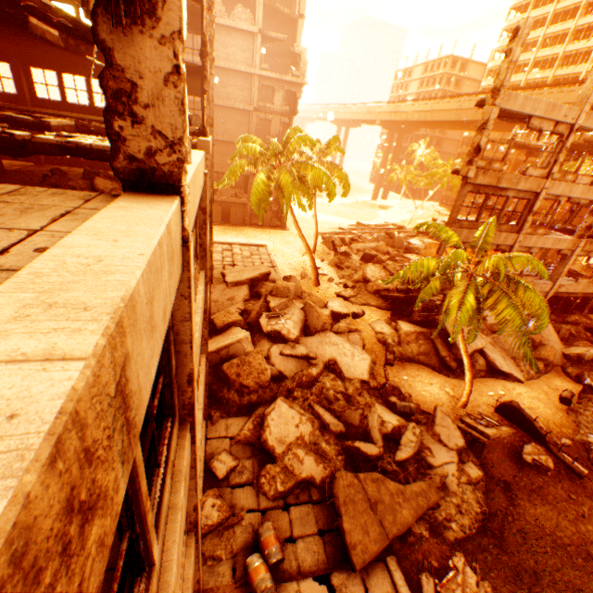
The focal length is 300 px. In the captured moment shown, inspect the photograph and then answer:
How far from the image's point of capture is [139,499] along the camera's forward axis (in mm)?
1969

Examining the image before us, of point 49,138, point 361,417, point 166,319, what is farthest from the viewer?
point 361,417

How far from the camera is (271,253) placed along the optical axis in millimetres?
27938

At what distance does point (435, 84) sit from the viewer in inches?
2785

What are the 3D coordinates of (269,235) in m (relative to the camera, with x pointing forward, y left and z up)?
(34.81, 3.21, 7.13)

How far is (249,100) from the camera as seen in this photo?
30.3 meters

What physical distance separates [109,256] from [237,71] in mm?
35390

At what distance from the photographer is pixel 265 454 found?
10438 mm

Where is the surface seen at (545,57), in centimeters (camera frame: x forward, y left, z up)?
(4788, -4017, 3852)

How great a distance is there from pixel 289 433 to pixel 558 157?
737 inches

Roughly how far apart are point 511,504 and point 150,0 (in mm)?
16133

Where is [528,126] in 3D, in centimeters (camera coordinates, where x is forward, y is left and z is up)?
(1416, -1109, 812)

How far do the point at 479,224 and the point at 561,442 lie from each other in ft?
36.6

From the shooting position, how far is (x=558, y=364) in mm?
18406

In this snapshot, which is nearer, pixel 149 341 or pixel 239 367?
pixel 149 341

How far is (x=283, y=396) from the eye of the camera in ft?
39.6

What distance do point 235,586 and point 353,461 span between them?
4866mm

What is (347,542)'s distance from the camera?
7988mm

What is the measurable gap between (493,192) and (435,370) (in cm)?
1004

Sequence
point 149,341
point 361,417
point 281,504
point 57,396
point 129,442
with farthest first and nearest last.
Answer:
point 361,417
point 281,504
point 149,341
point 129,442
point 57,396

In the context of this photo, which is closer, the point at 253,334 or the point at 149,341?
the point at 149,341

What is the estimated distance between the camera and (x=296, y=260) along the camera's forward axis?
1098 inches
